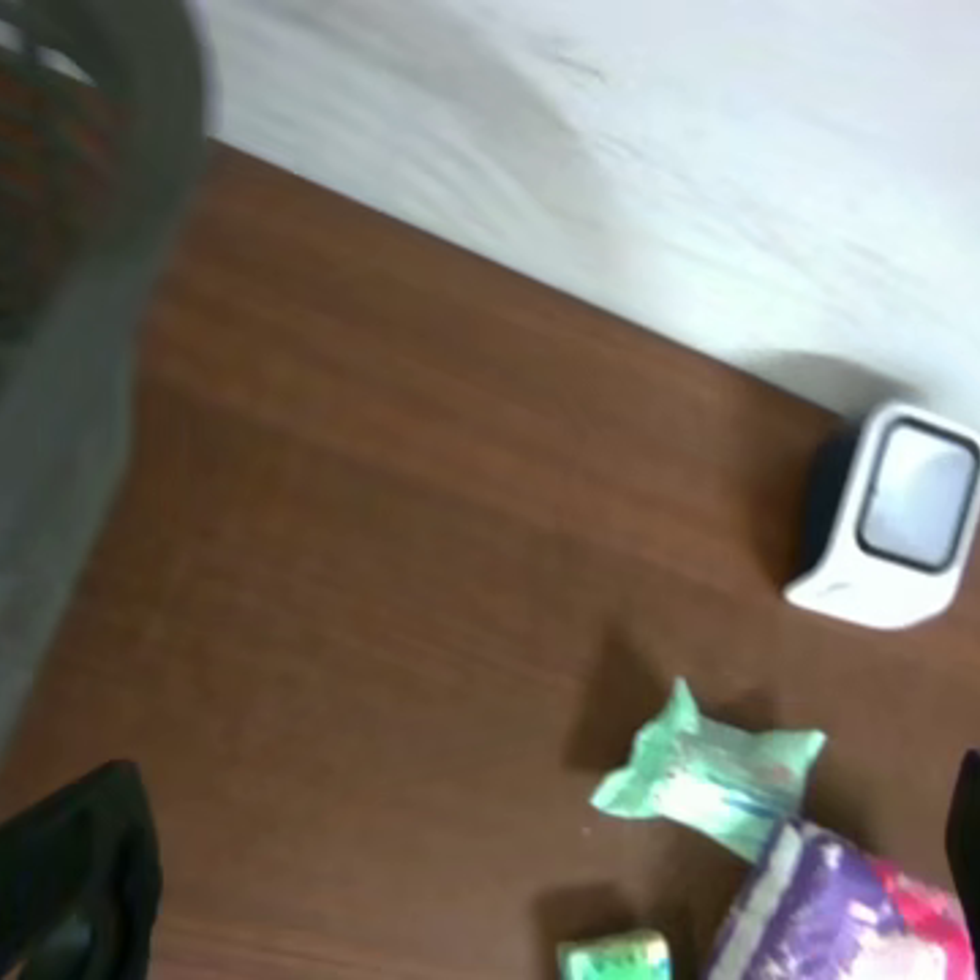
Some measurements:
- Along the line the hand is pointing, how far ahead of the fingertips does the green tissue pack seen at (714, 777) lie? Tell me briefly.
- 0.287m forward.
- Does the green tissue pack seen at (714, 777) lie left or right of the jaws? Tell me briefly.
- Right, as far as I can tell.
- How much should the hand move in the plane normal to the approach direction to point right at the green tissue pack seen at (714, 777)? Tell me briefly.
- Move 0.084m right and 0.272m down.
